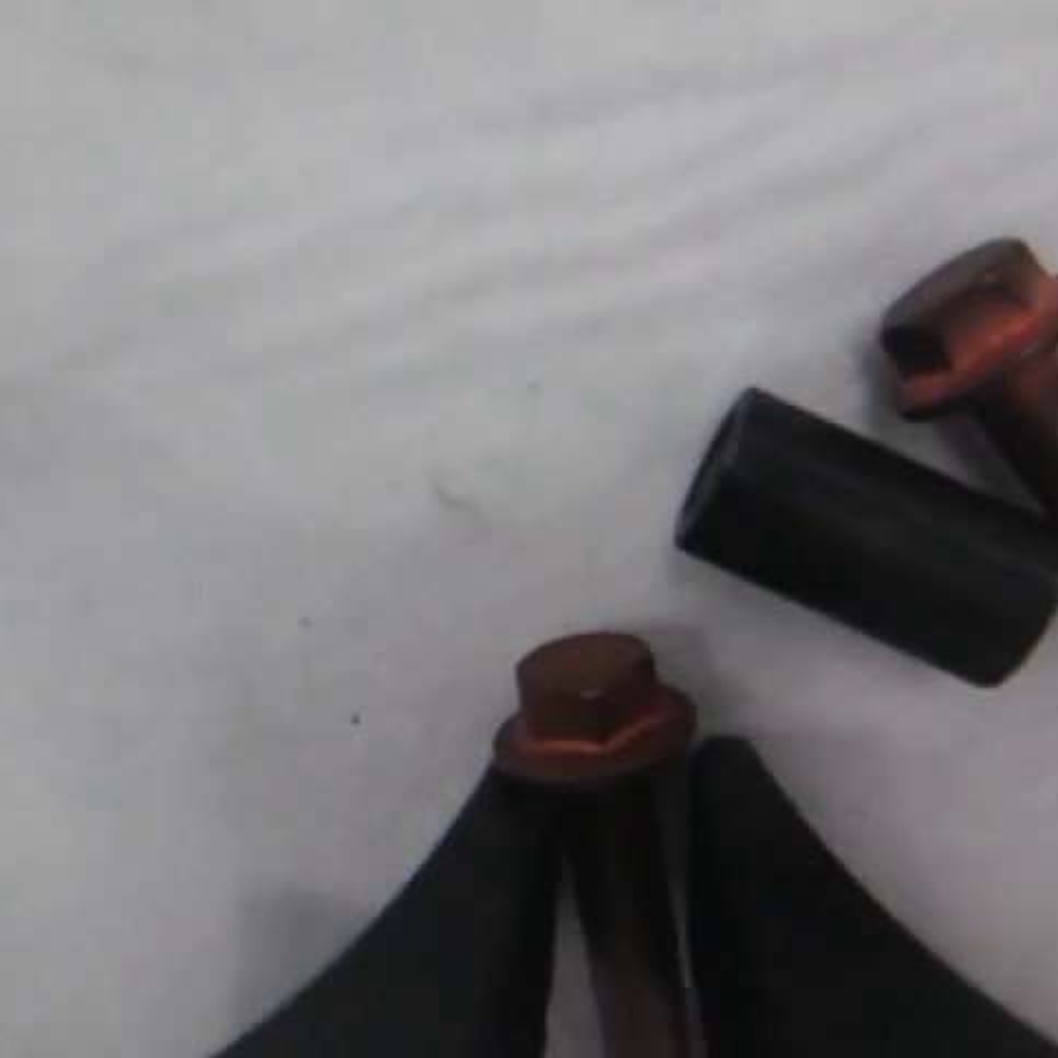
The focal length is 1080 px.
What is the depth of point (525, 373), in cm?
10.9
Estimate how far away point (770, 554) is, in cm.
10.1
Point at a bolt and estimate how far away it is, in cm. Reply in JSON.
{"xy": [598, 721], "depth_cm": 9.9}
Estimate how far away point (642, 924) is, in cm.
10.5
